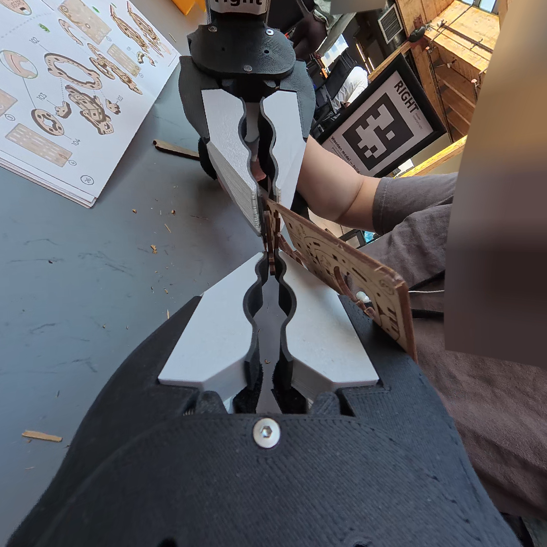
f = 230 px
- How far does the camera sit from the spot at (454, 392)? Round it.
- It's about 22 centimeters away.
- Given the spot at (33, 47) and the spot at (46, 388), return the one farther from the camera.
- It would be the spot at (33, 47).
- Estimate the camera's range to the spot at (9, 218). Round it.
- The camera is 11 centimeters from the spot at (9, 218).
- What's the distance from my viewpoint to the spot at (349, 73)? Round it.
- Close to 270 centimeters.
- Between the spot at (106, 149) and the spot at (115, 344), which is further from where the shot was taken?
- It's the spot at (106, 149).
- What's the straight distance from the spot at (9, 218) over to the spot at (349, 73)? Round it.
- That's roughly 363 centimeters.
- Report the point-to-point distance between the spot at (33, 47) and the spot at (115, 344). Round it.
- Close to 19 centimeters.
